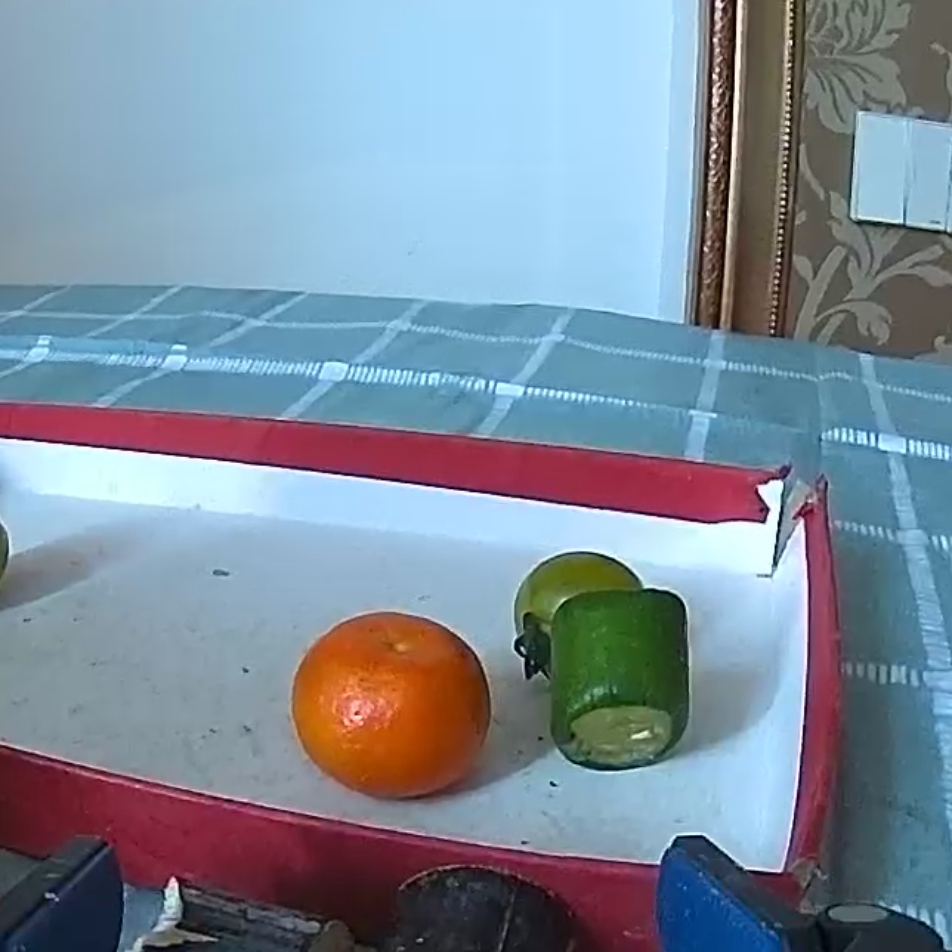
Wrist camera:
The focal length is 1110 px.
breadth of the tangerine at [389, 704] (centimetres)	4.3
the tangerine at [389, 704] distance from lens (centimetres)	23.2
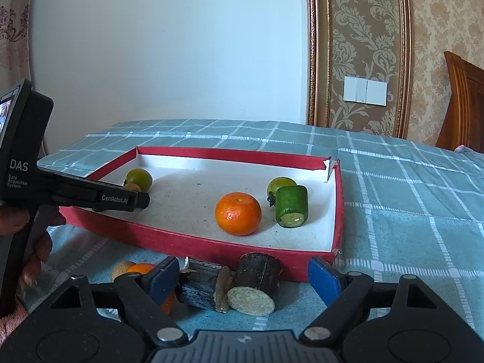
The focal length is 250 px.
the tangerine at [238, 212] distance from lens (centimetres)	22.4
